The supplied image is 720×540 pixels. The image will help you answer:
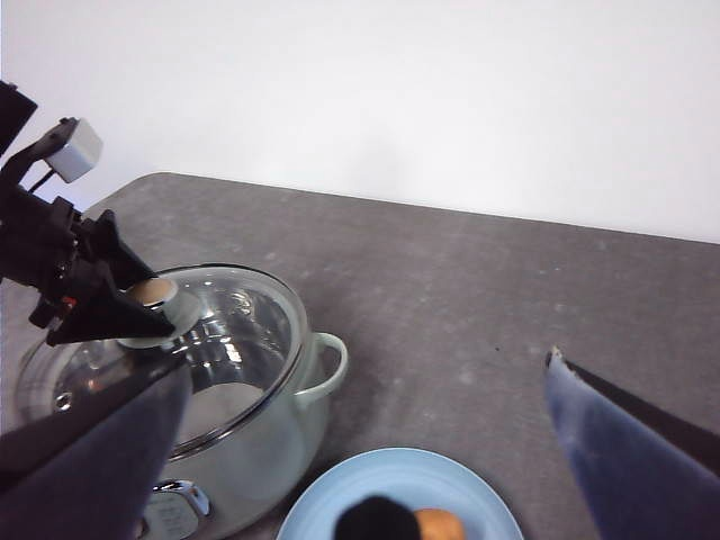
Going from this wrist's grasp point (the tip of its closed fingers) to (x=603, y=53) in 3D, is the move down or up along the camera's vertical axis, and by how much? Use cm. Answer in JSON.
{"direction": "up", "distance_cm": 28.8}

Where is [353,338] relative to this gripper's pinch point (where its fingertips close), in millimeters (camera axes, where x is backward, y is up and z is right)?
(-490, -60, -19)

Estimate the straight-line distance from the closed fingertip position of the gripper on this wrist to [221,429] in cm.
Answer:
27.3

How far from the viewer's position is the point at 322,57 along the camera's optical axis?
30.48 inches

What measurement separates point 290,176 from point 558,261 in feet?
1.636

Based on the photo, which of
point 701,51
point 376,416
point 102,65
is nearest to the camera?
point 376,416

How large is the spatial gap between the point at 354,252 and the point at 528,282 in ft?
0.836

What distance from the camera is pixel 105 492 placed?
0.093 meters

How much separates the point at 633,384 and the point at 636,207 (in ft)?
0.975

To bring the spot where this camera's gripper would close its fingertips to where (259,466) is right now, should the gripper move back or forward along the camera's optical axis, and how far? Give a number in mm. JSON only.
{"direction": "forward", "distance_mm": 266}

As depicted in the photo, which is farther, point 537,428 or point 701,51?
point 701,51

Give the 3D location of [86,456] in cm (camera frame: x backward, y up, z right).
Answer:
(-8.7, -3.2, -4.8)

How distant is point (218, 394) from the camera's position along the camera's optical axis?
21.80 inches

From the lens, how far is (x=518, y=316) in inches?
24.64

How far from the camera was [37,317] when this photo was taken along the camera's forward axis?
36.2 cm

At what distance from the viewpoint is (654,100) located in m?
0.628

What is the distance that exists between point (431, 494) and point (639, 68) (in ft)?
1.781

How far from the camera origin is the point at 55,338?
36.9cm

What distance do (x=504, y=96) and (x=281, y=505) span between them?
22.66 inches

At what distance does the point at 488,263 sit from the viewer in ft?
2.339

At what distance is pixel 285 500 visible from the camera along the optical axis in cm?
46.4

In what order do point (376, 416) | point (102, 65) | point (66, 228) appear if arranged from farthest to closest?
point (102, 65)
point (376, 416)
point (66, 228)

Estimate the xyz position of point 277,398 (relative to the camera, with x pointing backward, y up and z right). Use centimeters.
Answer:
(-39.6, -10.2, -7.2)

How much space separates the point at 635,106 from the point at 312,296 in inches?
18.93

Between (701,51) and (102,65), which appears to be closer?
(701,51)

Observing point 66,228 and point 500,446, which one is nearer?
point 66,228

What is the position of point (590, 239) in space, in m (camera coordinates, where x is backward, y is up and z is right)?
(-0.736, 0.042, 0.320)
